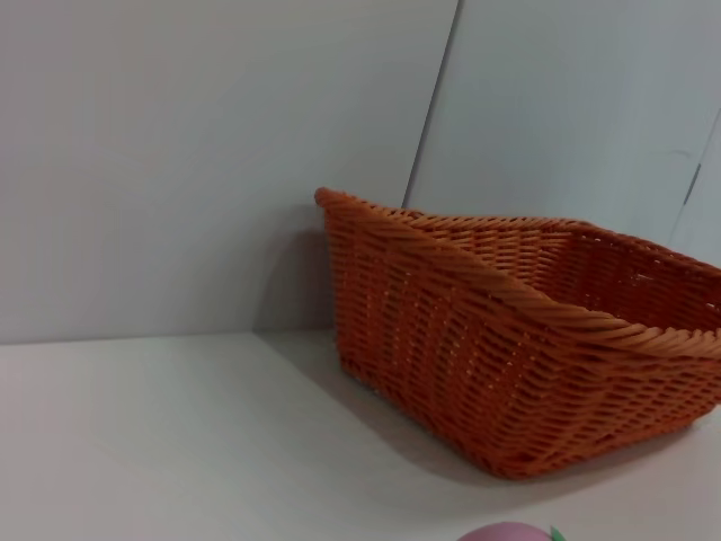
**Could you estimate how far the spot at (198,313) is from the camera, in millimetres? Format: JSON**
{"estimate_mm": 462}

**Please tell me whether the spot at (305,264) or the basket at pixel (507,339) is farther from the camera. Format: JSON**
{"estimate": "spot at (305,264)"}

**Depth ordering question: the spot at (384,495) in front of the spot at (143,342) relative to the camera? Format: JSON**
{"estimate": true}

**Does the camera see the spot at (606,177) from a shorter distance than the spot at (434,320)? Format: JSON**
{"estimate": false}

